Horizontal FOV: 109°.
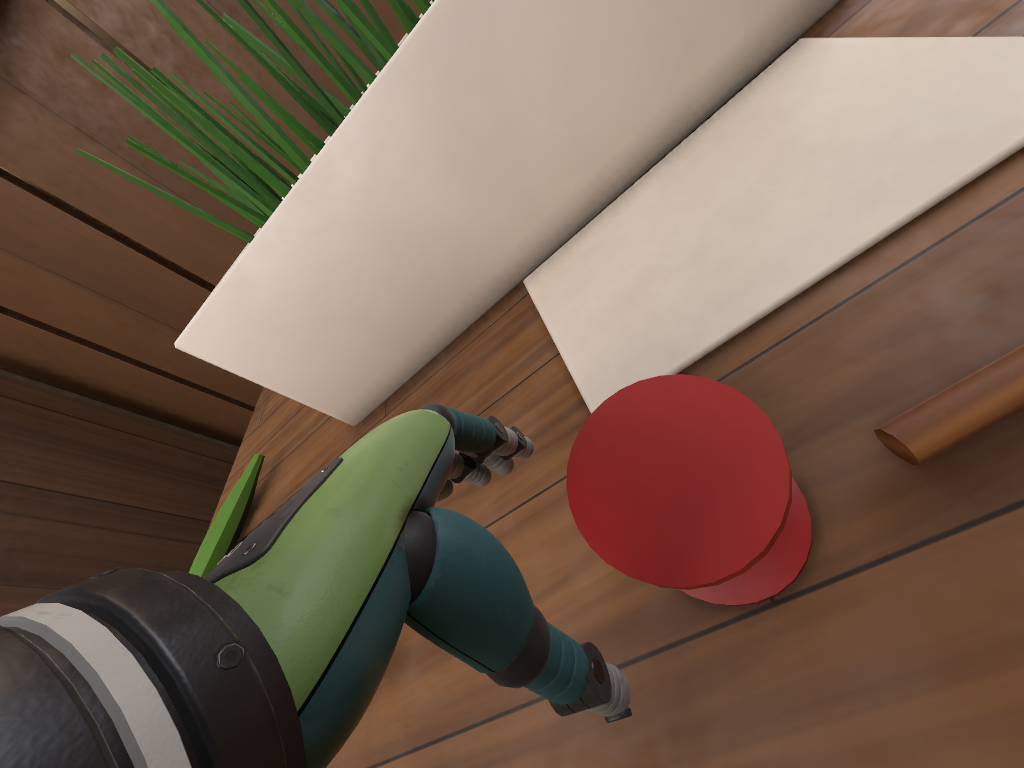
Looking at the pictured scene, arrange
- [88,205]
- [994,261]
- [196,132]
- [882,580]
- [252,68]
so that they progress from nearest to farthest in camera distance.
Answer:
[882,580], [994,261], [196,132], [252,68], [88,205]

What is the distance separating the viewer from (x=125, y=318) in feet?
5.461

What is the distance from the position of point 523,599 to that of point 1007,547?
21.7cm

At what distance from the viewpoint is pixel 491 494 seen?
35.6 centimetres

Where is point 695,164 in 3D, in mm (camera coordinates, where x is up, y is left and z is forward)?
(232, -194, 384)

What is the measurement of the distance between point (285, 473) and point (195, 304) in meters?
1.513

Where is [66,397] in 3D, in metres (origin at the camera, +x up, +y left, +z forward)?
(-0.064, 2.098, 1.710)

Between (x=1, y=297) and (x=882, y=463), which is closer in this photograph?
(x=882, y=463)

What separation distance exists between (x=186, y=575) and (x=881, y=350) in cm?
32.0

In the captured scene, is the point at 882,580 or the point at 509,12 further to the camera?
the point at 509,12

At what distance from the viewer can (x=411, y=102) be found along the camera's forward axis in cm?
34.7

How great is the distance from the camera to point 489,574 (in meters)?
0.094

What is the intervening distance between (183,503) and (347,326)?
6.756ft

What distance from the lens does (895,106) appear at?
0.275 meters

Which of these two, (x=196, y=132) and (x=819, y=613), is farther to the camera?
(x=196, y=132)

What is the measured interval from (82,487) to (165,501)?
28.8 cm

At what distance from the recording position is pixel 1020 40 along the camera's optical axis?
24.1 cm

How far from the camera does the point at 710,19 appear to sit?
1.169 feet

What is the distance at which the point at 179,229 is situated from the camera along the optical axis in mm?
1484

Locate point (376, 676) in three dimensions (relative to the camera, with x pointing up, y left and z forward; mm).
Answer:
(-56, 26, 70)

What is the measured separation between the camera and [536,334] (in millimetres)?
430

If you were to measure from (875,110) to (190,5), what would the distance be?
5.850ft

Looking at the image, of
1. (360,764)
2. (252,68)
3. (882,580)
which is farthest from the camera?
(252,68)
